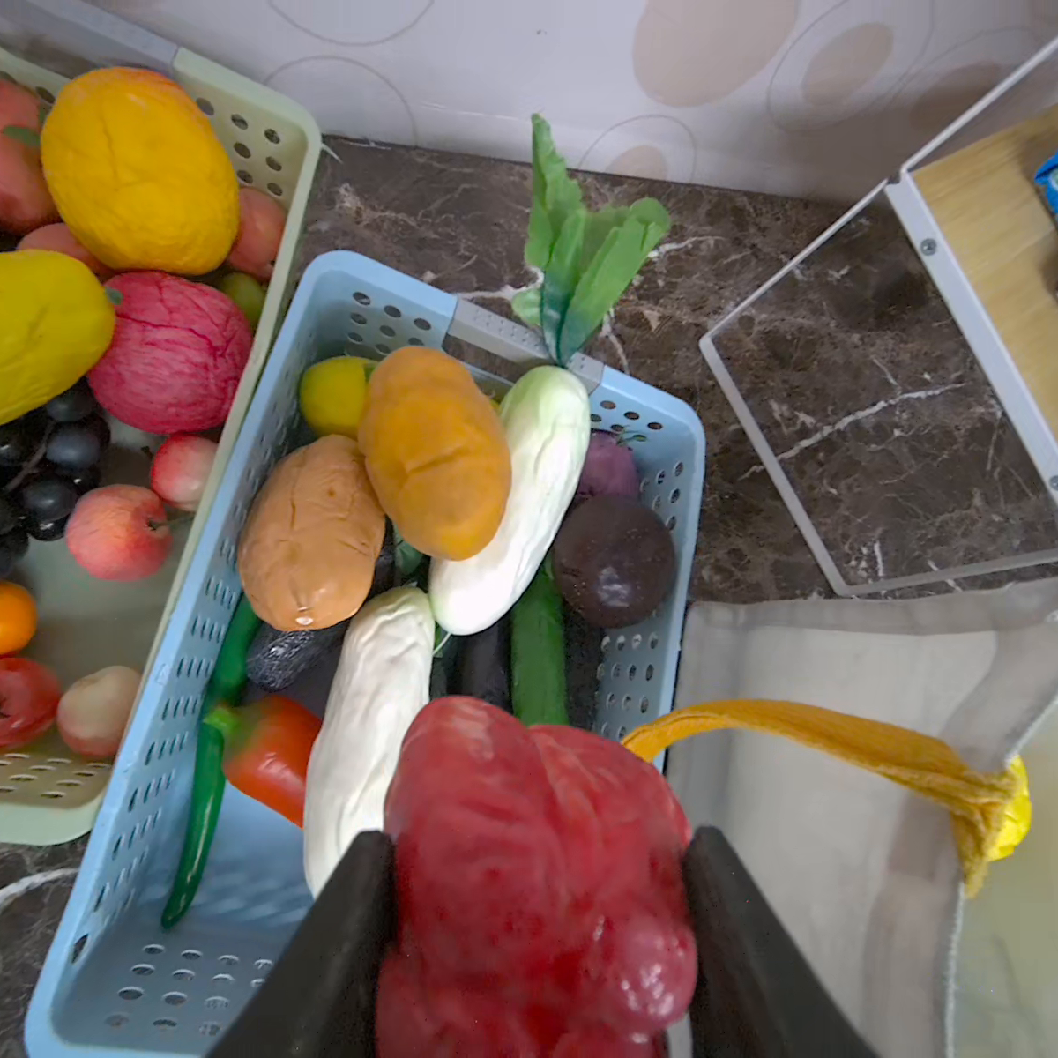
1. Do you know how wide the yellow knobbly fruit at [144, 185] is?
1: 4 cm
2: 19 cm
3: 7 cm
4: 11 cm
3
